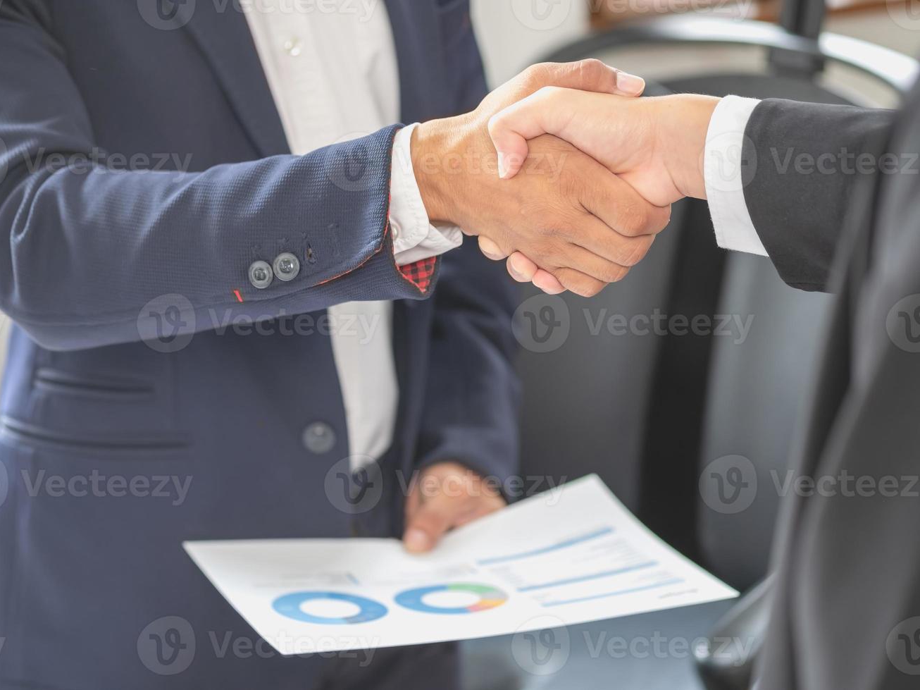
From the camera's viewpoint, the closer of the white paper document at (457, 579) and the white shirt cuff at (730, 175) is the white shirt cuff.
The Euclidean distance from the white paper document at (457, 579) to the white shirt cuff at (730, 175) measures 29.8 cm.
